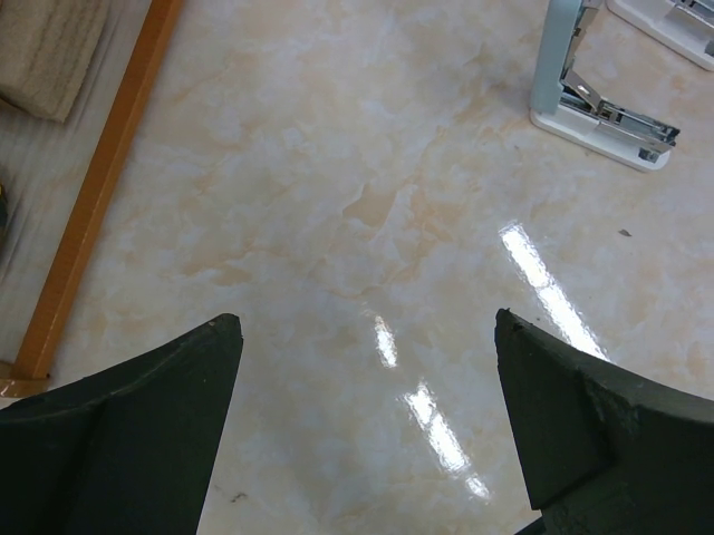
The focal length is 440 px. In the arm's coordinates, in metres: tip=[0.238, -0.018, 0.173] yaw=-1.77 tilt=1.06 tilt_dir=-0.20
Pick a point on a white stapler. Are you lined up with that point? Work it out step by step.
White stapler: at (569, 108)
Going straight down, the gripper lands at: (369, 338)
Error right in the image ~ 0.143 m
Error up in the image ~ 0.157 m
Image right, in the arm's axes = (cos(yaw), sin(yaw)) = (cos(-1.77), sin(-1.77)) = (-0.198, -0.980)
Image up, in the arm's axes = (-sin(yaw), cos(yaw)) = (0.980, -0.198)
Move = error right * image right + error up * image up = 0.143 * (-0.198, -0.980) + 0.157 * (0.980, -0.198) = (0.126, -0.171) m
Target = tip + move = (0.238, -0.018) + (0.126, -0.171) = (0.364, -0.189) m
Length of the move = sqrt(0.126**2 + (-0.171)**2) = 0.212 m
Lined up (within 0.02 m)? 0.212 >= 0.02, so no
